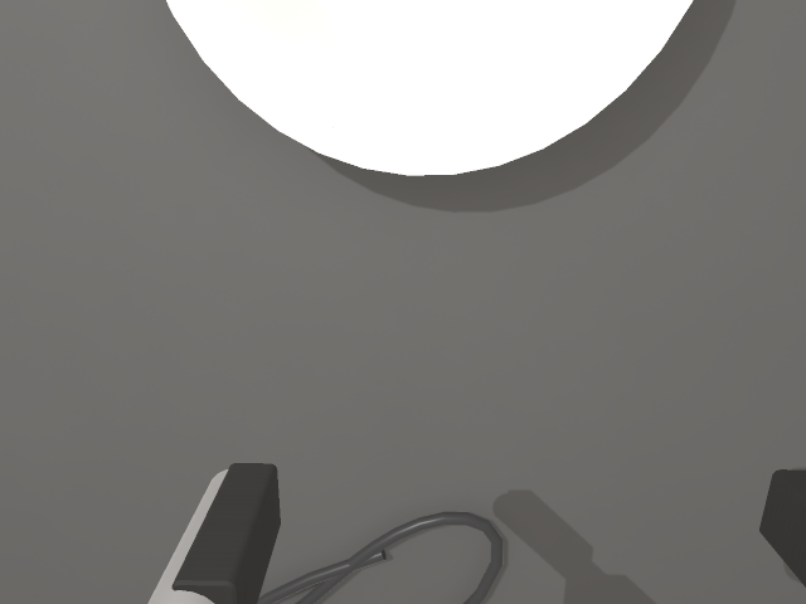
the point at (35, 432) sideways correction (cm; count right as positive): -17.5
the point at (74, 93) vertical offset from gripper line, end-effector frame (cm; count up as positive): +8.3
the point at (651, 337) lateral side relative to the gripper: right
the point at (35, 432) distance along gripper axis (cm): 10.4
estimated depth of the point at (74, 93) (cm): 19.6
